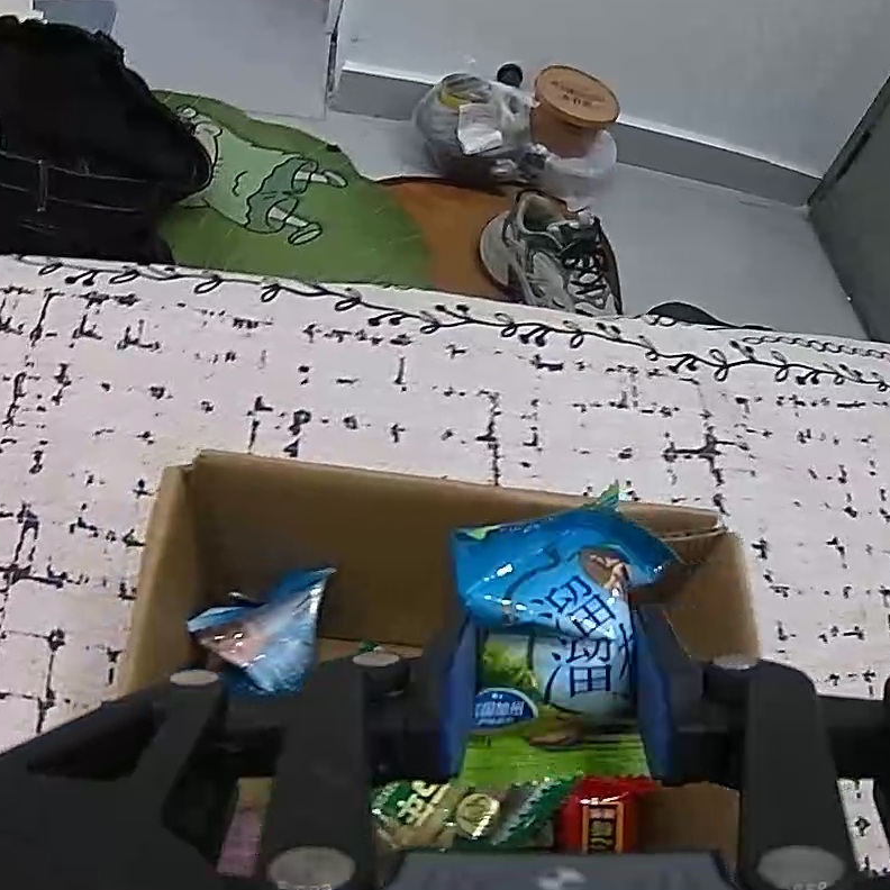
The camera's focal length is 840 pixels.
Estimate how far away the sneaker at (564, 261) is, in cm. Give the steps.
True size ≈ 19.2 cm
Edges: (485, 225), (618, 286)
Apparent size = √((618 - 485)² + (286 - 225)²) = 146 px
Distance from the camera = focal length · true size / apparent size = 840 · 19.2 / 146 = 110.5 cm
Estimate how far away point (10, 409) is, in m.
0.274
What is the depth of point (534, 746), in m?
0.134
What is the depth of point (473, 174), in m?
1.175
